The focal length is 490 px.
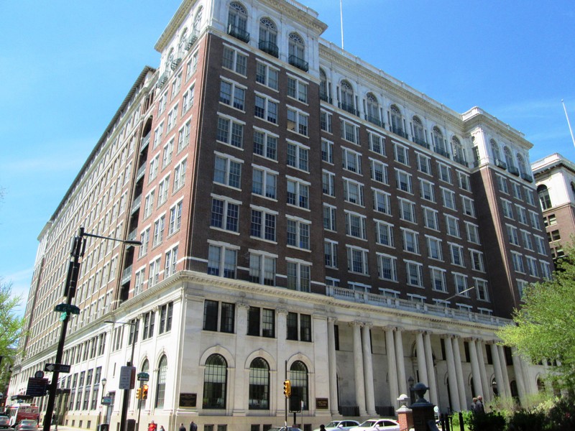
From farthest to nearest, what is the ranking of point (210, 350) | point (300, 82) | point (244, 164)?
point (300, 82)
point (244, 164)
point (210, 350)

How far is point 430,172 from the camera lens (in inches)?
2613

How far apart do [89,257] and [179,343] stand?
41.7 meters

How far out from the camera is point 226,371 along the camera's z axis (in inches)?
1455

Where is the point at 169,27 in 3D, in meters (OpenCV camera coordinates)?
(-13.92, -22.13, 57.47)

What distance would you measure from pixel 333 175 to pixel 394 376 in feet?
72.4

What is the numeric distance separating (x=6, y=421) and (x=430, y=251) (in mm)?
53379

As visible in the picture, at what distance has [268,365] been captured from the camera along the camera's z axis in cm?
3925

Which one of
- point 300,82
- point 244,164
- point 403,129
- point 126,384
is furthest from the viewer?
point 403,129

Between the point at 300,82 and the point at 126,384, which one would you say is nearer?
the point at 126,384

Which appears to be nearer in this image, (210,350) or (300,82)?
(210,350)

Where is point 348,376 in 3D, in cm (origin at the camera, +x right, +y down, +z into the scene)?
(592, 1573, 4756)

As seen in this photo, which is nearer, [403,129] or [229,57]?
[229,57]

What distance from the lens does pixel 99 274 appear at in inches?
2496

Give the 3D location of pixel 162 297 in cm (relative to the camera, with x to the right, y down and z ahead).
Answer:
(-1034, 679, 4025)

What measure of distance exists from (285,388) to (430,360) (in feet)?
84.3

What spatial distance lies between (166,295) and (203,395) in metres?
8.58

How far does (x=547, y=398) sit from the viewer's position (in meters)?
38.4

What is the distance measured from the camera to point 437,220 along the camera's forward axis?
63406 mm

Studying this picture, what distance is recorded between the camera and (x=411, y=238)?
5909cm

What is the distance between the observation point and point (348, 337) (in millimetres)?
49375

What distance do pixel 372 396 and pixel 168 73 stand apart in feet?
134

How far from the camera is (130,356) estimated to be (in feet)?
146
